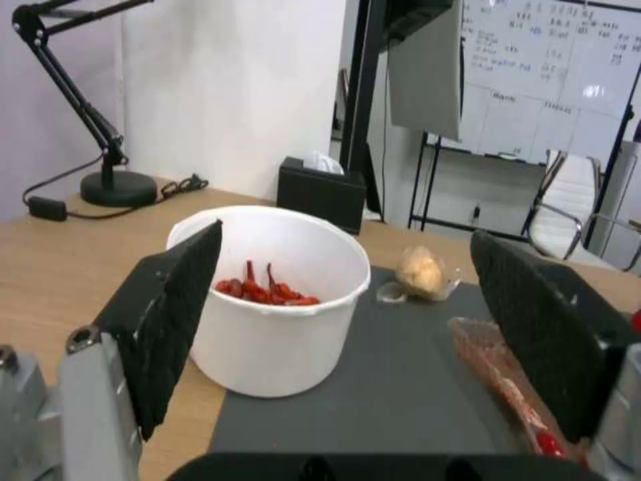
* **the looped strap seen at x=392, y=292 camera range:** 54.8 cm
* **distance from pixel x=600, y=233 to the looped strap seen at x=392, y=292:** 347.8 cm
* **farther from lens, pixel x=600, y=233 or pixel x=543, y=190:** Pixel x=600, y=233
